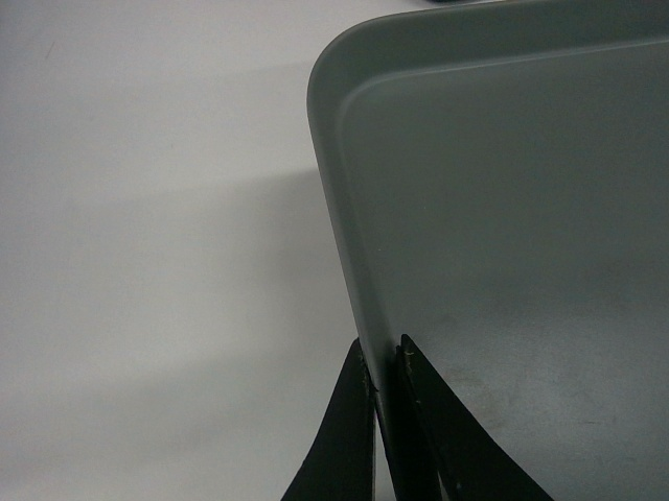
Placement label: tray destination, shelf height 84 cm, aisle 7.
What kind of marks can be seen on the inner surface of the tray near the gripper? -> Faint smudges
Depth reading at point (x=228, y=450)? -> ~15.9 centimetres
what is distance of point (x=44, y=218) to the camera -> ~20.7 centimetres
What's the depth to the silver tray near (x=523, y=262)? -> ~11.2 centimetres
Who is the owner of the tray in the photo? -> The photo does not indicate who owns the tray.
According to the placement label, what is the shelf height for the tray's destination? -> The label gives a shelf height of 84 cm.
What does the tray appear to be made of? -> The tray appears to be made of plastic.
